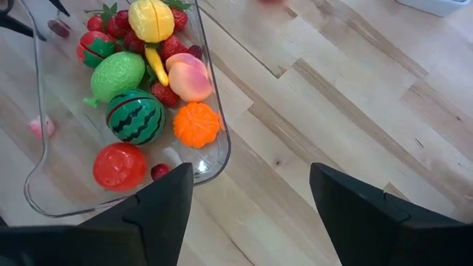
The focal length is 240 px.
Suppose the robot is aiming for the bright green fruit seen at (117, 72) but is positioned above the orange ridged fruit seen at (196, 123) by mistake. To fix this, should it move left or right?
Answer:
left
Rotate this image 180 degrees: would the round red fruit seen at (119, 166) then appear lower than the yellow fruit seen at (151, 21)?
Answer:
no
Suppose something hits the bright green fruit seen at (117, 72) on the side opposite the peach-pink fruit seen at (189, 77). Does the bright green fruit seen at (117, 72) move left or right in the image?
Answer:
right
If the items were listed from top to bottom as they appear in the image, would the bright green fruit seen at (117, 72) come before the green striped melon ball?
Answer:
yes
